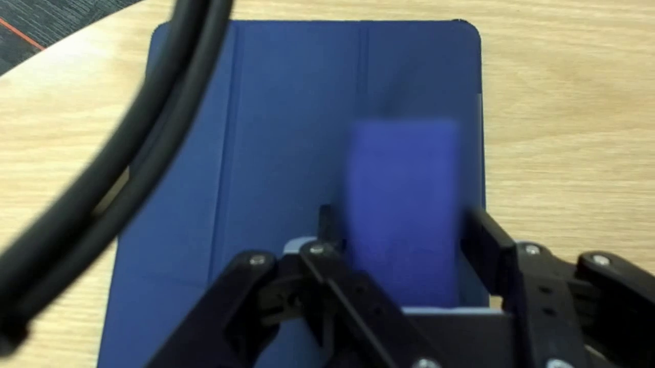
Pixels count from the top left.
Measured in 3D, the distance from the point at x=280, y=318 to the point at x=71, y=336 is 0.160 metres.
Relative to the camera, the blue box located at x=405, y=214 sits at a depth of 0.156 metres.
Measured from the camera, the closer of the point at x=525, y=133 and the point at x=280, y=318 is the point at x=280, y=318.
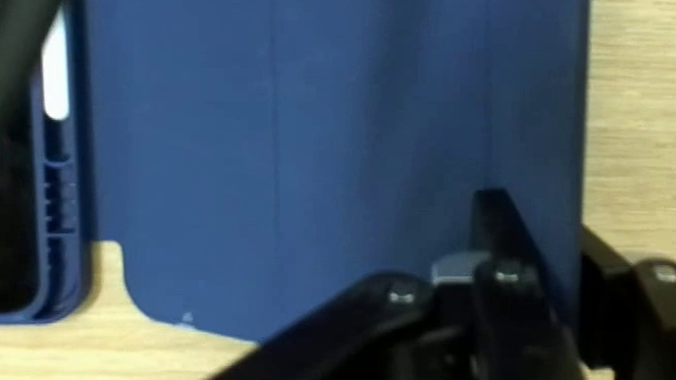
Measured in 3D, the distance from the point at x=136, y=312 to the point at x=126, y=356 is 0.016 metres.
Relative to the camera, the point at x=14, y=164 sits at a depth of 0.249 metres.
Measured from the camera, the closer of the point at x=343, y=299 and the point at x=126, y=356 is the point at x=343, y=299.
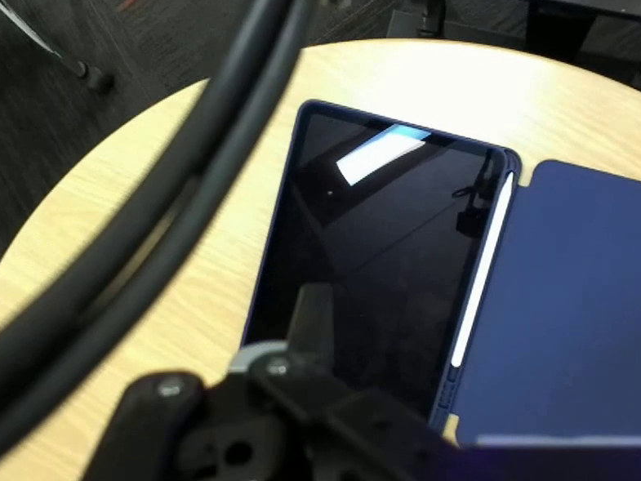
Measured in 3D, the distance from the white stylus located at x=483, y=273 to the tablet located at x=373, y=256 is 0.093 metres.
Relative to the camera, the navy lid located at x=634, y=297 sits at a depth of 0.449 metres.
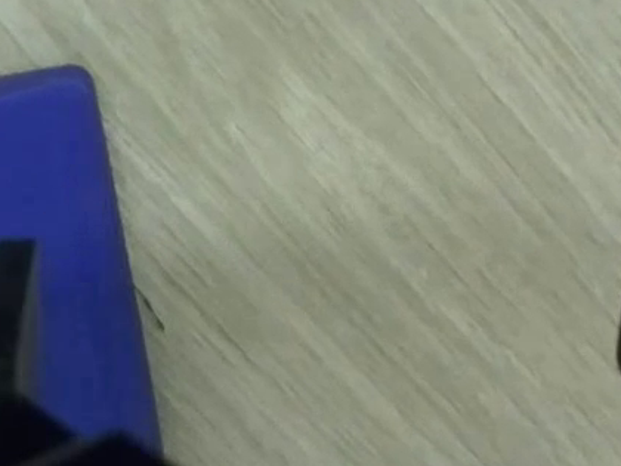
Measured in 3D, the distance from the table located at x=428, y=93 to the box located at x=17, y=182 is 0.118 metres.
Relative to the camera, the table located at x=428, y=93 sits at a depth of 0.312 metres.
